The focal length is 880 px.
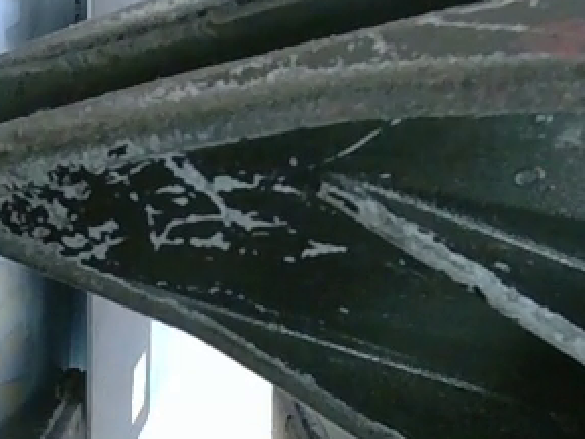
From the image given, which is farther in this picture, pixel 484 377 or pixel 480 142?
pixel 484 377

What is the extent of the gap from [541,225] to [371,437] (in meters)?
0.03

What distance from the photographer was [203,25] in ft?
0.28

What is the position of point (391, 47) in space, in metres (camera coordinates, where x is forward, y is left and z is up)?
(0.072, -0.008, 0.014)

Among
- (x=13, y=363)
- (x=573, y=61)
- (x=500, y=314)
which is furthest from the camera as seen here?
(x=13, y=363)

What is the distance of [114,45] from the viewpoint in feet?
0.28

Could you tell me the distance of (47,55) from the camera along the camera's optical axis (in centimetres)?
8.8

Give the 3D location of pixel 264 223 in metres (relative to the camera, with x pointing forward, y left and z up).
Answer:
(0.079, 0.003, 0.000)

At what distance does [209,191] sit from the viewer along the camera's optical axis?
7.6 centimetres

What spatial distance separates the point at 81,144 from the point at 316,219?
0.02 meters

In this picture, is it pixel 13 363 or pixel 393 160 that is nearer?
pixel 393 160

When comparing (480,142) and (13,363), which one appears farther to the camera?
(13,363)

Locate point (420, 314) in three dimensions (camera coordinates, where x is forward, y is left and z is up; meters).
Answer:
(0.089, -0.012, -0.010)

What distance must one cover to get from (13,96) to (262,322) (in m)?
0.04

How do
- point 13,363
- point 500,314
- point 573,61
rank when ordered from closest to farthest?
1. point 573,61
2. point 500,314
3. point 13,363

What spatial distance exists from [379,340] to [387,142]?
0.087 feet

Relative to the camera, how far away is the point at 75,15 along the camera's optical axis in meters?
0.12

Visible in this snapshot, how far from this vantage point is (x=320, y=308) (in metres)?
0.09

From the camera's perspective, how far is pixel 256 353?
3.53 inches

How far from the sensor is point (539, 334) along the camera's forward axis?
8.7 centimetres

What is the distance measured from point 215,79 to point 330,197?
14mm

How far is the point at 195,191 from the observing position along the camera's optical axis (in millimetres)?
76
